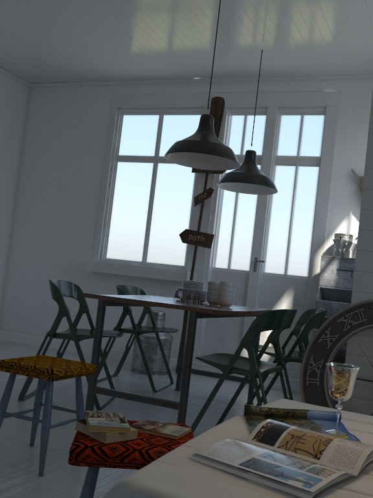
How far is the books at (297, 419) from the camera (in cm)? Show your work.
Endpoints: (244, 405), (359, 440)
Physical size ≈ 34.7 cm
Size in pixels = √((359 - 244)² + (440 - 405)²) = 120 px
Focal length ≈ 570 px
Distance = focal length · physical size / size in pixels = 570 · 34.7 / 120 = 164.8 cm
